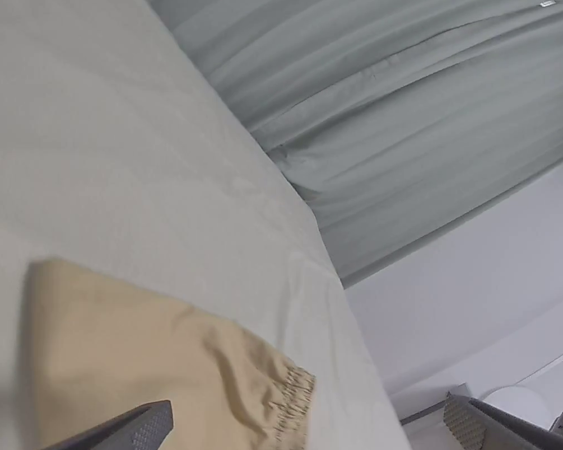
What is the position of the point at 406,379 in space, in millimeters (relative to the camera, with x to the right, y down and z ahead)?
(944, 1163, 1893)

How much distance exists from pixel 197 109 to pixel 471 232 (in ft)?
6.54

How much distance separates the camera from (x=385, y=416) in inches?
27.31

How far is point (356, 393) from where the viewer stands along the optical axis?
58.9cm

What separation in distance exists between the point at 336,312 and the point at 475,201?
156.6cm

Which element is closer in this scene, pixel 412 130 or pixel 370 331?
pixel 412 130

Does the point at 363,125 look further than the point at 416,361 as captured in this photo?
No

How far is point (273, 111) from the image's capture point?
1.19 meters

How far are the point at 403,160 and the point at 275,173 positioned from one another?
70.3 centimetres

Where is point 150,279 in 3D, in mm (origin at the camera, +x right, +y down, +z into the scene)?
(-125, 50, 263)

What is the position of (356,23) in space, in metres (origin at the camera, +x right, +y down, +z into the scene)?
(0.266, -0.772, 0.974)

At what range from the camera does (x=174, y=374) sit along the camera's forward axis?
0.649 feet

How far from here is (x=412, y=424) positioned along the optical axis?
189.1cm

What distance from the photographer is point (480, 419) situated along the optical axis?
5.9 cm

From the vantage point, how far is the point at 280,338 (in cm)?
41.8

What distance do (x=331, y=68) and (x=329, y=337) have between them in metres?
1.01

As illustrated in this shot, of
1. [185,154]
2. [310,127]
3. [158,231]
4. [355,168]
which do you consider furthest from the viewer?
[355,168]

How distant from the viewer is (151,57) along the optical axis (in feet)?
1.92

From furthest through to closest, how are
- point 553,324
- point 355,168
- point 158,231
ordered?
point 553,324
point 355,168
point 158,231

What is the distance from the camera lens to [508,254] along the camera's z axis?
1711 mm

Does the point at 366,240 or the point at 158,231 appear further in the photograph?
the point at 366,240

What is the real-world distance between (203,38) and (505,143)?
1.72m

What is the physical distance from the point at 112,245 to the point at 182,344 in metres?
0.11
